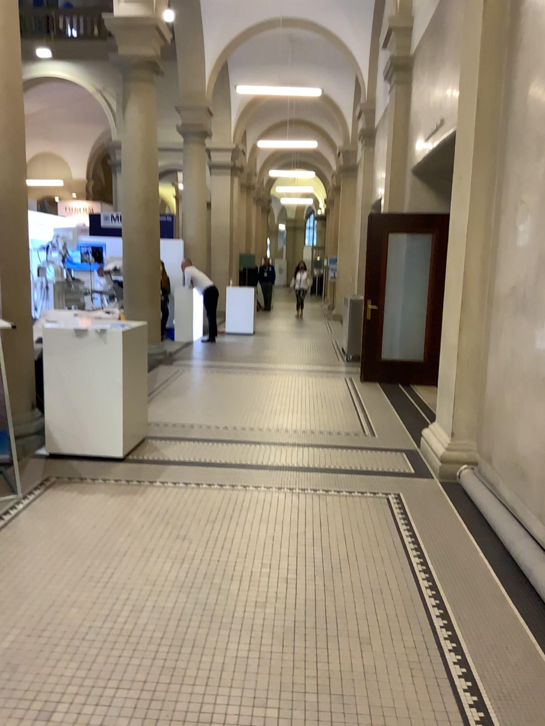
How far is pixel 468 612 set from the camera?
8.55ft

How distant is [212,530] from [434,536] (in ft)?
4.00

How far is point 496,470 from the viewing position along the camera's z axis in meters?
3.88

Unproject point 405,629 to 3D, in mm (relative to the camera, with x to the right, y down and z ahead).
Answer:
(551, 1126, 2479)

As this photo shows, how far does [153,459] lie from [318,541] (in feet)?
5.42

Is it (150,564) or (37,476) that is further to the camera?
(37,476)

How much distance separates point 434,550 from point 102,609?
5.54 ft

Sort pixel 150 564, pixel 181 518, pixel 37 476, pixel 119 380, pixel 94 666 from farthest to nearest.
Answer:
pixel 119 380, pixel 37 476, pixel 181 518, pixel 150 564, pixel 94 666

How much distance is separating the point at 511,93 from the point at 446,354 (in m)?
1.82

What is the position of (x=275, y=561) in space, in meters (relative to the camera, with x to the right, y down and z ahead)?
(0.02, 1.02, 2.99)

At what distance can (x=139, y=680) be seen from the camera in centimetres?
214

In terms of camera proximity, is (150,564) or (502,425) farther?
(502,425)

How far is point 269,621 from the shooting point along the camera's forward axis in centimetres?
251

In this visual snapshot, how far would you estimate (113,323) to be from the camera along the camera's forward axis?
455 centimetres

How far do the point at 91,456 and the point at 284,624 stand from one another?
2454 millimetres

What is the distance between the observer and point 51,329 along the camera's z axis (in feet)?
14.8

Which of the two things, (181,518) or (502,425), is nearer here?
(181,518)

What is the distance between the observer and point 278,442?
15.8 ft

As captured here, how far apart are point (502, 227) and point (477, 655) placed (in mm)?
2628

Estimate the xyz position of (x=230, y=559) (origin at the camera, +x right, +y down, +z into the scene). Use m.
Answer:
(-0.21, 1.01, 3.01)

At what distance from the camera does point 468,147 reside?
4203 millimetres

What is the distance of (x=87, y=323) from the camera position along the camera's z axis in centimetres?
454

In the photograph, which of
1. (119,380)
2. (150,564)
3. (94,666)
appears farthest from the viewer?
(119,380)
